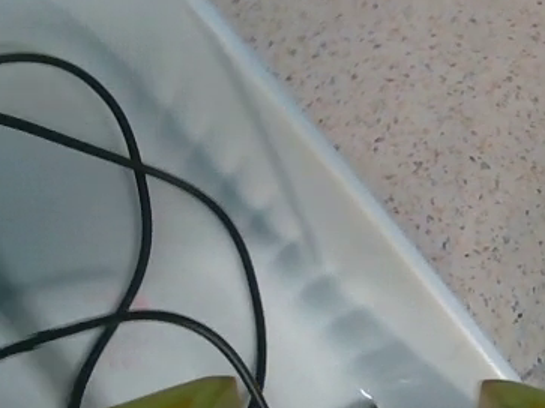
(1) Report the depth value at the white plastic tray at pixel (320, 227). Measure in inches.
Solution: 7in.
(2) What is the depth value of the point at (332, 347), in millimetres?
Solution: 203mm.
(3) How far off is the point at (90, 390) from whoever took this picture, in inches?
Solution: 7in.
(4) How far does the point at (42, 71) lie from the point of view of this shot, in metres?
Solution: 0.20m.
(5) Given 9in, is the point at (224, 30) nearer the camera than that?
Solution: Yes.
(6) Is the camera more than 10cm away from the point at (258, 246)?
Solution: Yes.
